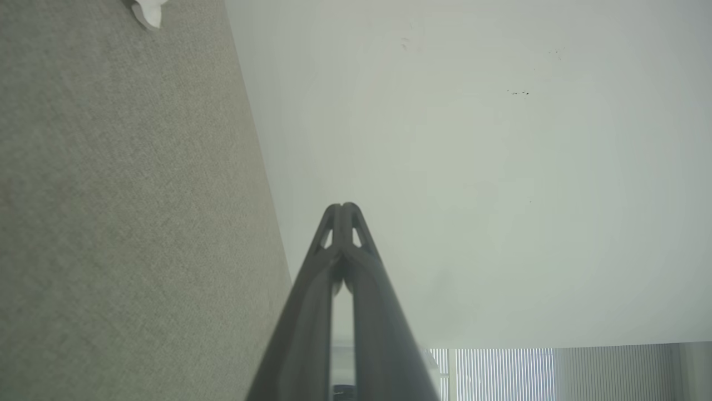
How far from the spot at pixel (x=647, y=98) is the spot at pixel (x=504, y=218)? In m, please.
0.395 m

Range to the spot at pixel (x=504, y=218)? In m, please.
0.722 m

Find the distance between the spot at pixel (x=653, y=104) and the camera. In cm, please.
55.0 cm

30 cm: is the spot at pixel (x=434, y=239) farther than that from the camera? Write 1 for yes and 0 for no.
1

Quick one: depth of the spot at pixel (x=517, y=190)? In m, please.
0.679 m

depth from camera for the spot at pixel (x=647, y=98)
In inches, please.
21.4 in

